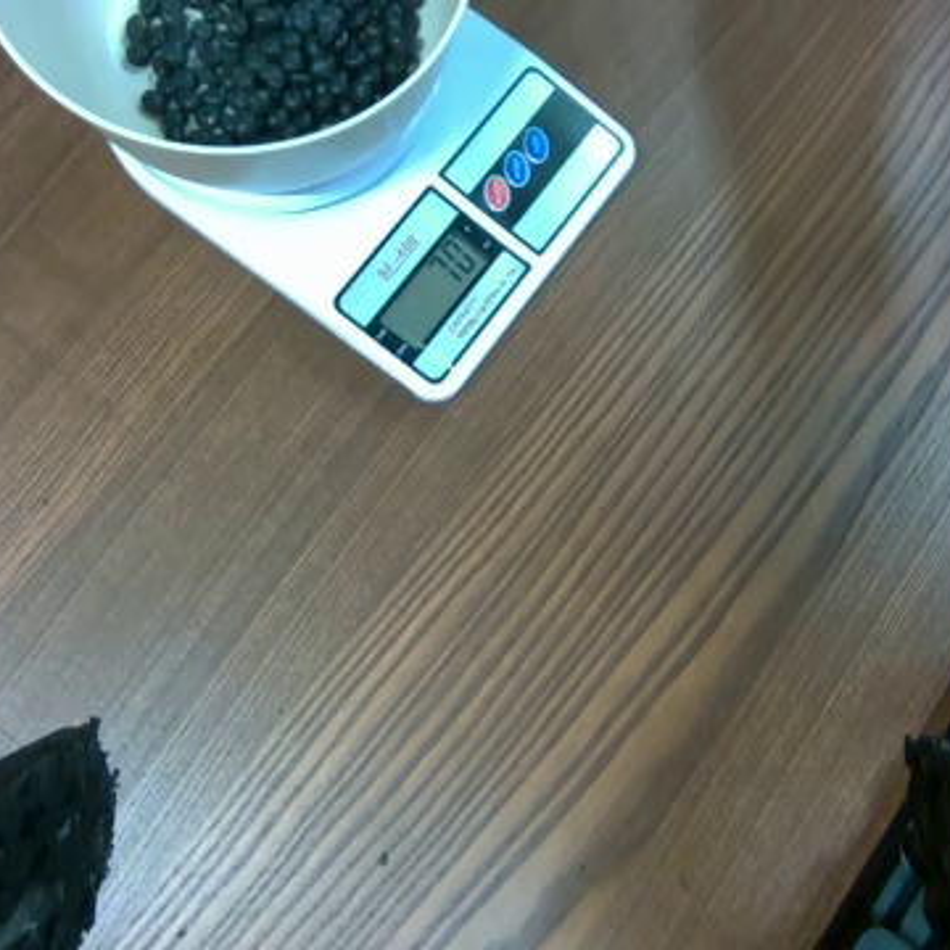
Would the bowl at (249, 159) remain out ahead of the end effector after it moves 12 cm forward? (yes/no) yes
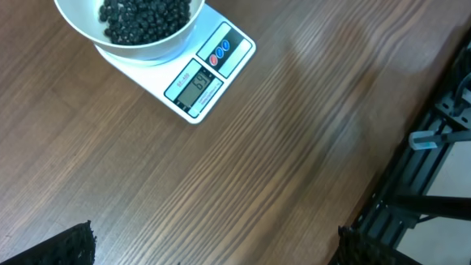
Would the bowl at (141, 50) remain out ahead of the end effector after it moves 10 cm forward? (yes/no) yes
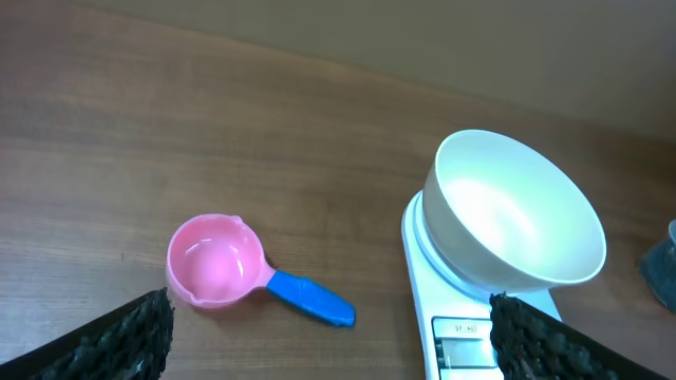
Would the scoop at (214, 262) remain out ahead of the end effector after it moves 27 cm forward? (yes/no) no
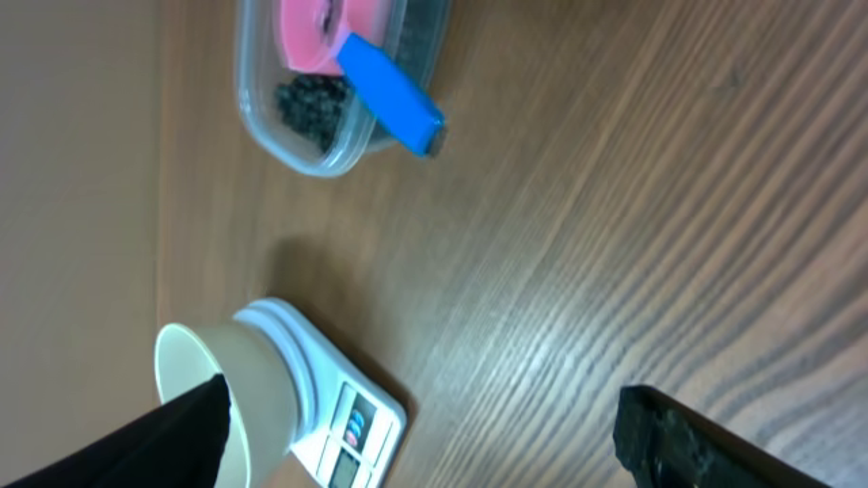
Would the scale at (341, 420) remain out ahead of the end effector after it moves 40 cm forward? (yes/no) no
